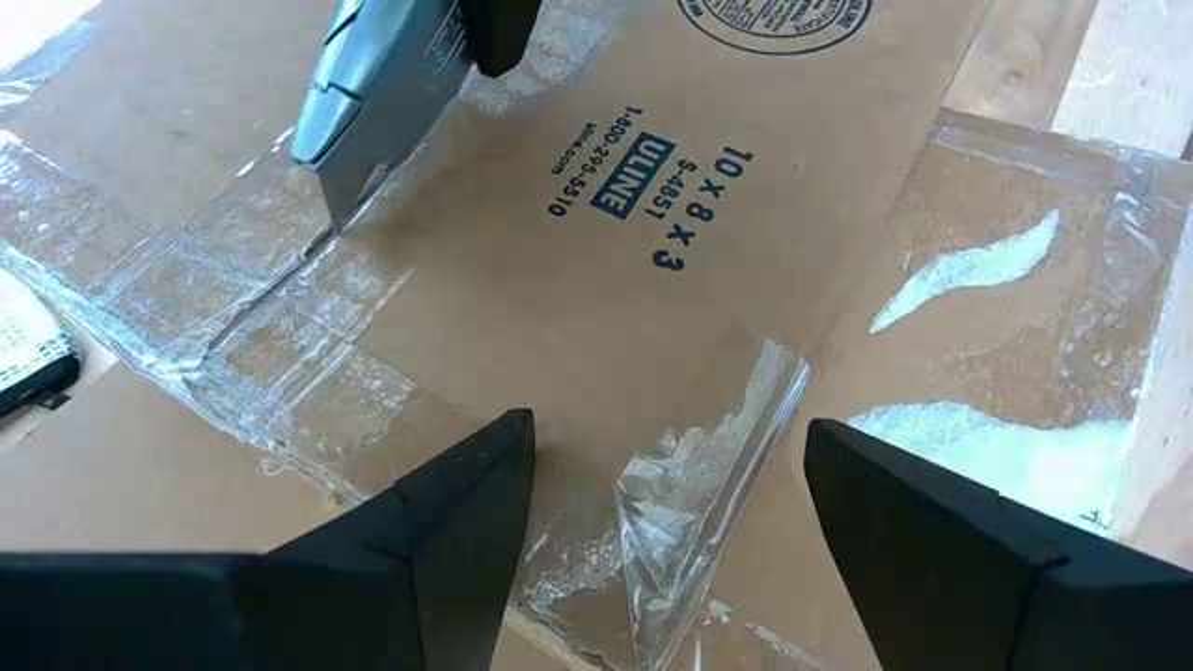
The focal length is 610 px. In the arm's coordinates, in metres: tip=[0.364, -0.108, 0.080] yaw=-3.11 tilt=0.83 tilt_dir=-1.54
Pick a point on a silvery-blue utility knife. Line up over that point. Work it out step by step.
Silvery-blue utility knife: pixel (403, 45)
Where the gripper would land: (656, 451)
Offset right in the picture ≈ -0.049 m
Offset up in the picture ≈ 0.070 m
Picture right, in the arm's axes = (cos(yaw), sin(yaw)) = (cos(-3.11), sin(-3.11)) = (-1.000, -0.032)
Picture up, in the arm's axes = (-sin(yaw), cos(yaw)) = (0.032, -1.000)
Move = offset right · picture right + offset up · picture up = -0.049 · (-1.000, -0.032) + 0.070 · (0.032, -1.000) = (0.051, -0.068) m
New position = tip + move = (0.364, -0.108) + (0.051, -0.068) = (0.415, -0.176) m
Distance to move = √(0.051² + (-0.068)²) = 0.085 m
Already lined up (within 0.02 m)? 0.085 ≥ 0.02, so no
